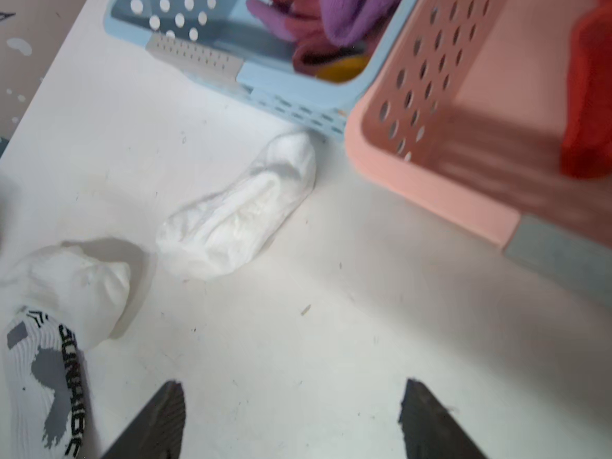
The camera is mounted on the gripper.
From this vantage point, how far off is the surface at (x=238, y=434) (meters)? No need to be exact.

About 0.21 m.

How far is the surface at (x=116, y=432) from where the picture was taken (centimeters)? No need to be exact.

About 25 cm.

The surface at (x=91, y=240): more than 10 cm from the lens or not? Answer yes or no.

Yes.

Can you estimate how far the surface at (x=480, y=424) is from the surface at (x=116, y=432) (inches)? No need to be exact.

About 9 in.

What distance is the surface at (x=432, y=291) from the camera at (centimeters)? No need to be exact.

About 19 cm.

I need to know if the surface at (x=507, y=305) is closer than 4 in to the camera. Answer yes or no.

No.

